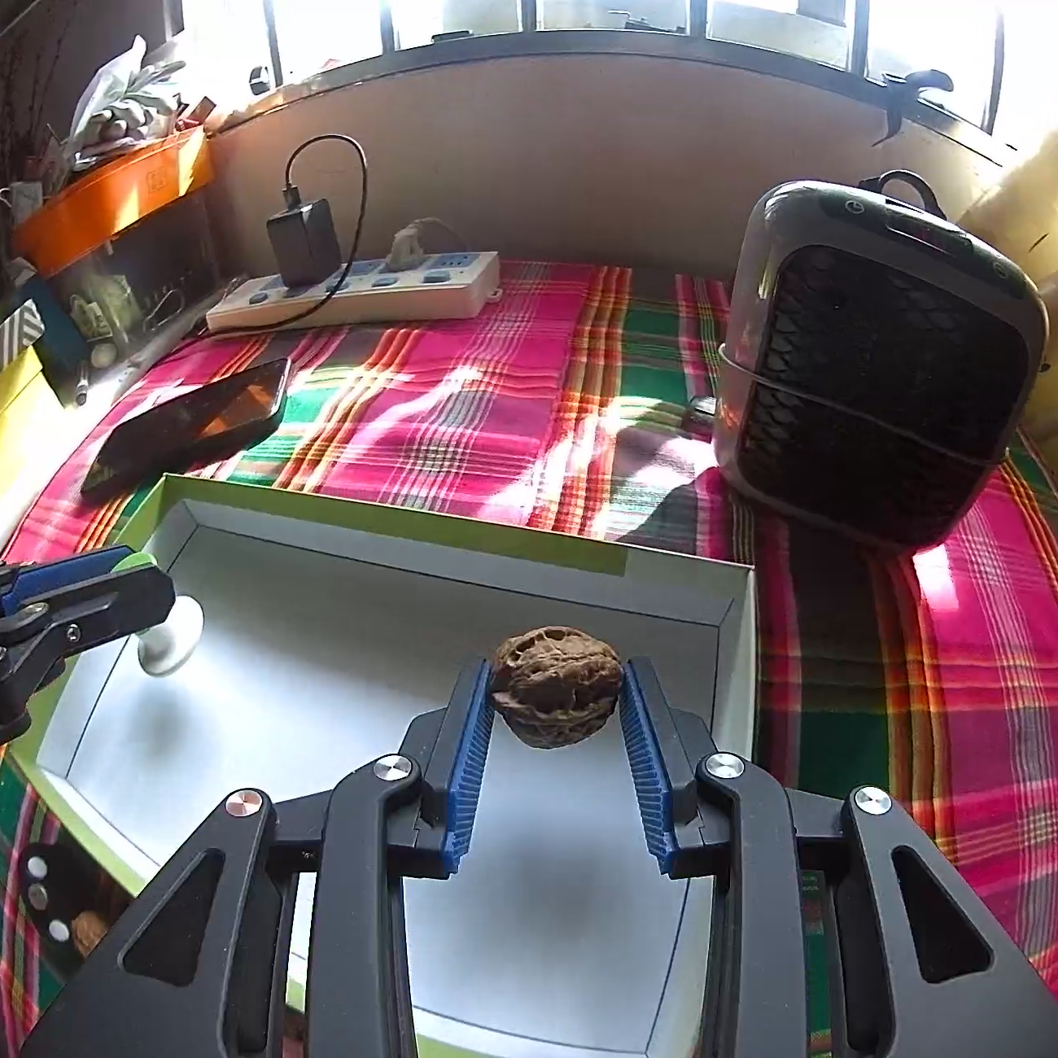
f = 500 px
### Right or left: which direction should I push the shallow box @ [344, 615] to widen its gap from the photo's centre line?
Left.

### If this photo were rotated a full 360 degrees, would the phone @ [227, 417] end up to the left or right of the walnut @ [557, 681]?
Left.

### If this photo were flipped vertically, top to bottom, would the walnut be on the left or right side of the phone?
Right.

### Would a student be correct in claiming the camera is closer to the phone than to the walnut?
No.

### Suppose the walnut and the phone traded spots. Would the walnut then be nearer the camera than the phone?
No.

